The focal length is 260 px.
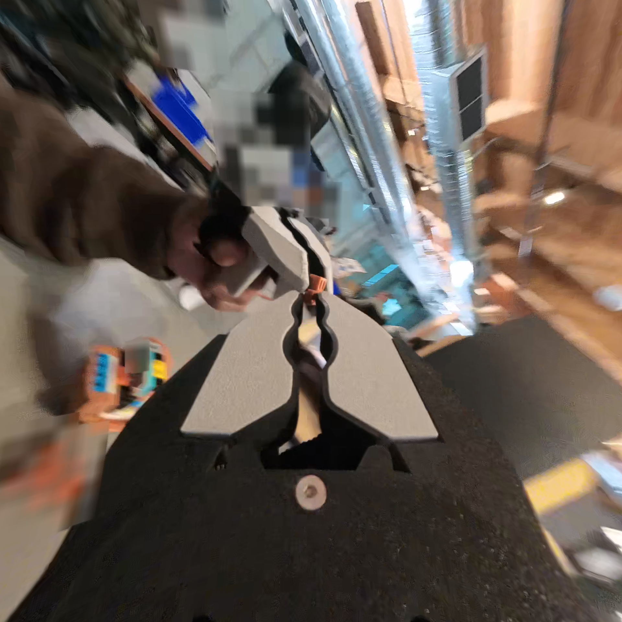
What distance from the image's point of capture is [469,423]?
0.07m

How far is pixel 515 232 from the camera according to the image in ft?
11.20

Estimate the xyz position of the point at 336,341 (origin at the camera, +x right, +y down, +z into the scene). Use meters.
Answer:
(0.009, 0.011, 0.094)

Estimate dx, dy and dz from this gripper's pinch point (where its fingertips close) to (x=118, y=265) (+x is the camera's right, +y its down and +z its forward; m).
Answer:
(-0.240, -0.048, 0.181)

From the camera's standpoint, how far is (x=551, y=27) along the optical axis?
210.6cm

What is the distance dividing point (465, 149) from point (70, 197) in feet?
11.51

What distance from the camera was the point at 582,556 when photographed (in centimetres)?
189.0

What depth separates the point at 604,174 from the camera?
6.772ft

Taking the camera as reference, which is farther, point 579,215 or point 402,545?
point 579,215

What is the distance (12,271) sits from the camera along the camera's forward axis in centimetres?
21.8

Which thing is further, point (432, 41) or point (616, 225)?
point (616, 225)

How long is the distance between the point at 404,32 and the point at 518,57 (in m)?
1.58

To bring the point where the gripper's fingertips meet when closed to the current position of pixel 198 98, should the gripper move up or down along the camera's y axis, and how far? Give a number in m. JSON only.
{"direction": "up", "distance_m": 3.418}

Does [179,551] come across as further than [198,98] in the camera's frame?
No

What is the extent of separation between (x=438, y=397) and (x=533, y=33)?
3.74m

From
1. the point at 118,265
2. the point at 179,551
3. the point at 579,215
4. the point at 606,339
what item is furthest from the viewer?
the point at 606,339

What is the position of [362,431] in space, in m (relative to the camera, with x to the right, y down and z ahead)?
(0.013, 0.030, 0.066)

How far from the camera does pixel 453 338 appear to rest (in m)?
0.65

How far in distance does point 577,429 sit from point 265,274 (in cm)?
66.2

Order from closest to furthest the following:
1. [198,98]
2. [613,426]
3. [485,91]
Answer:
1. [613,426]
2. [485,91]
3. [198,98]

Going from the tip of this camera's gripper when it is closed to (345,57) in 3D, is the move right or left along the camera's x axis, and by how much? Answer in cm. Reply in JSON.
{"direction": "right", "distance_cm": 52.2}

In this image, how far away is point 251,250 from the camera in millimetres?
166

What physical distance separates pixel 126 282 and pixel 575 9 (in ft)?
11.37

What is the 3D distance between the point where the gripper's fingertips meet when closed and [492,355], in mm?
637

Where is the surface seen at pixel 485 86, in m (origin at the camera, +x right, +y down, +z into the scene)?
(1.508, -1.945, 2.260)

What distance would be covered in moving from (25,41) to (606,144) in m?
3.42

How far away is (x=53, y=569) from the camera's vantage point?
0.04 m
